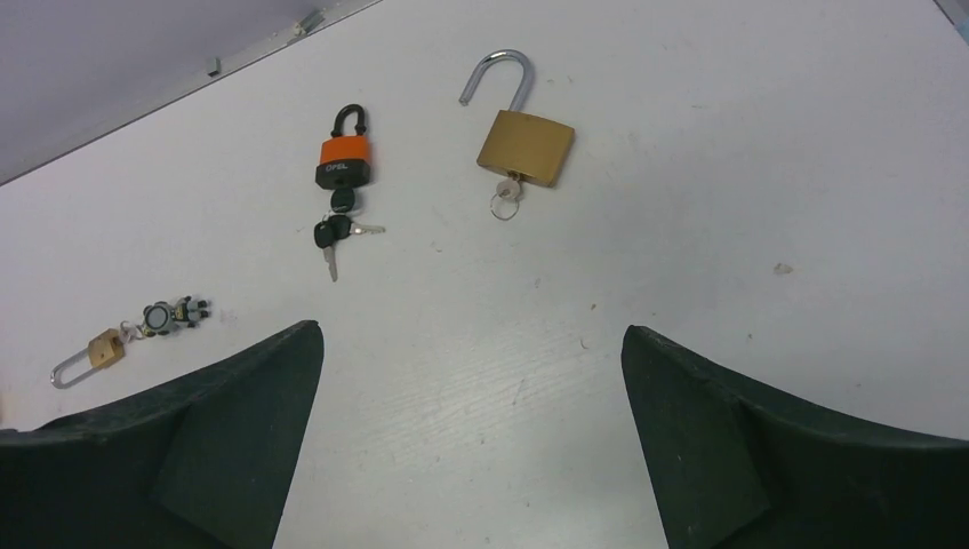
(1) Distance of the brass padlock at pixel (523, 144) from the gripper fingertips?
(A) 27.6 centimetres
(B) 12.6 centimetres
(C) 5.7 centimetres
(D) 2.6 centimetres
Solution: A
(2) Distance of the key at pixel (504, 203) from the gripper fingertips?
(A) 52.9 centimetres
(B) 26.8 centimetres
Solution: B
(3) Distance of the orange padlock at pixel (344, 156) from the gripper fingertips?
(A) 32.4 centimetres
(B) 16.9 centimetres
Solution: A
